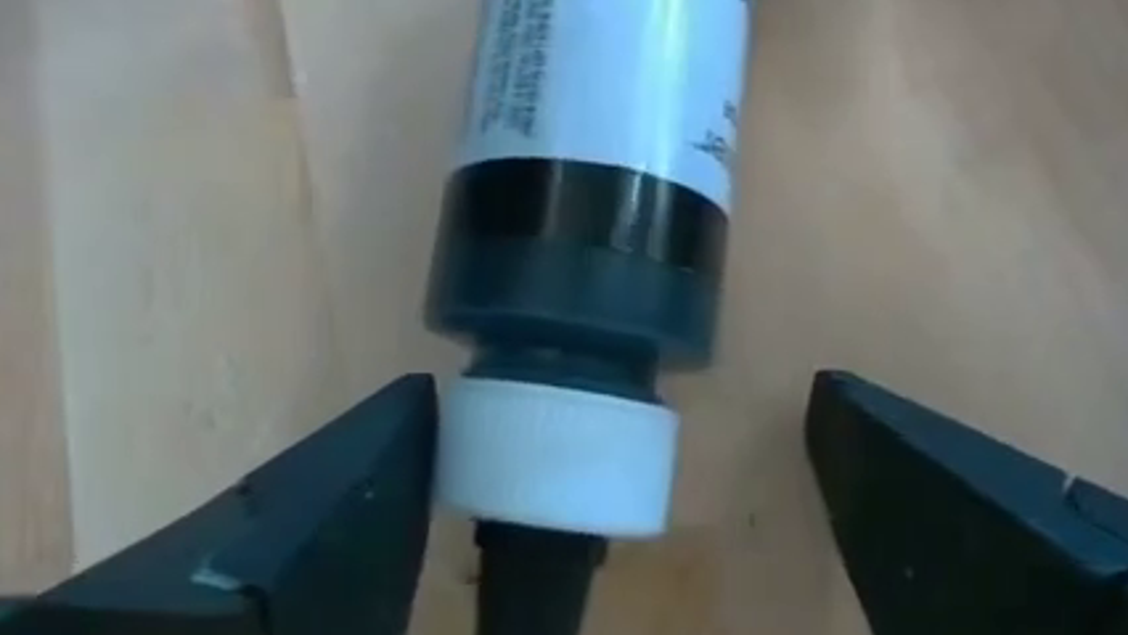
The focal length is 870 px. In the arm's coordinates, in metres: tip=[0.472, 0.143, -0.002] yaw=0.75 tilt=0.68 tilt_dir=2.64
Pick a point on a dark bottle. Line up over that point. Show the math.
Dark bottle: pixel (599, 96)
Spot straight below the gripper: (647, 425)
Error right in the picture ≈ 0.001 m
Error up in the picture ≈ 0.029 m
Picture right, in the arm's axes = (cos(yaw), sin(yaw)) = (cos(0.75), sin(0.75)) = (0.732, 0.682)
Picture up, in the arm's axes = (-sin(yaw), cos(yaw)) = (-0.682, 0.732)
Move = error right · picture right + error up · picture up = 0.001 · (0.732, 0.682) + 0.029 · (-0.682, 0.732) = (-0.019, 0.022) m
New position = tip + move = (0.472, 0.143) + (-0.019, 0.022) = (0.453, 0.165) m
Distance to move = √((-0.019)² + 0.022²) = 0.029 m
Lined up already (within 0.02 m)? 0.029 ≥ 0.02, so no
